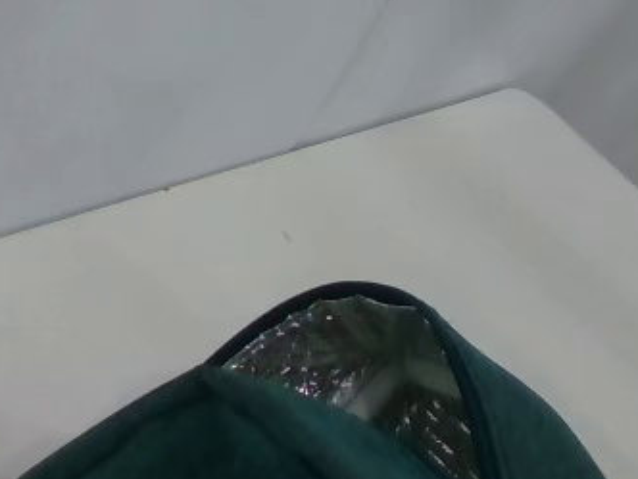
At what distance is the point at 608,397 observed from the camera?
0.641m

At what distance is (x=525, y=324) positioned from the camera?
65.1 cm

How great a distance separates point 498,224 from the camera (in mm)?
711

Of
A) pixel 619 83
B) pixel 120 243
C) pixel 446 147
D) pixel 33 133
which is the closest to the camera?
pixel 33 133

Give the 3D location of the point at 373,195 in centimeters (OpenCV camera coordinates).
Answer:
(3.1, -2.5, 66.3)

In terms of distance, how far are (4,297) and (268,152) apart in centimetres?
20.1

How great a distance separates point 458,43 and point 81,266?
0.987 ft

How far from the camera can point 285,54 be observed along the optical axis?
21.52 inches

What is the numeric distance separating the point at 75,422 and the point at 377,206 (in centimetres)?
26.4

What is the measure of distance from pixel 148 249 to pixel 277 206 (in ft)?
0.320

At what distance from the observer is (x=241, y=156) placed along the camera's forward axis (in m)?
0.605

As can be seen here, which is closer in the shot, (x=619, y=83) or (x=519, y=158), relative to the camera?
(x=519, y=158)

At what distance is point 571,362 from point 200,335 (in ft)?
0.763

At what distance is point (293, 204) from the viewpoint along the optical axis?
61.7 cm

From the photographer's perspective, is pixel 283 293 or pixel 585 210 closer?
pixel 283 293

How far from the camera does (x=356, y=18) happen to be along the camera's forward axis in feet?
1.869

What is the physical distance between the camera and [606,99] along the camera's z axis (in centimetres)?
110.3

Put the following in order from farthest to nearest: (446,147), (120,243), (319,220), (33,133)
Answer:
(446,147) > (319,220) > (120,243) > (33,133)

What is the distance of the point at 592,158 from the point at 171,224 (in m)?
0.389

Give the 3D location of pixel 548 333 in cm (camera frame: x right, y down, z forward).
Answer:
(12.5, 5.2, 65.4)

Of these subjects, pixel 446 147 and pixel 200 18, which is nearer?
pixel 200 18

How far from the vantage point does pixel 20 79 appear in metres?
0.407

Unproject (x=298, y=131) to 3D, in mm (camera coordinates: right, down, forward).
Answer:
(-11, -58, 633)
